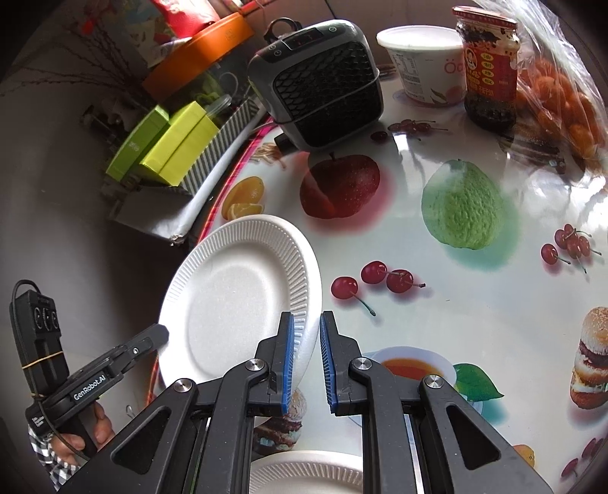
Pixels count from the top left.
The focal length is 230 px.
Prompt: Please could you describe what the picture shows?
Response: A black gripper is held over a table with a glossy fruit-print covering, where there are white plates, a grey and black heater-like device, a white tub, a jar with a red label and a clear plastic bag of orange fruit, with green boxes off to the side.

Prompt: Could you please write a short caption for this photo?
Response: A gripper reaches towards a white plate on a fruit-patterned table.

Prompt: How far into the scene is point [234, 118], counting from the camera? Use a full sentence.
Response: From the lens, point [234, 118] is about 14.1 inches away.

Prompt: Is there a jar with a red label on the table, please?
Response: Yes, there is.

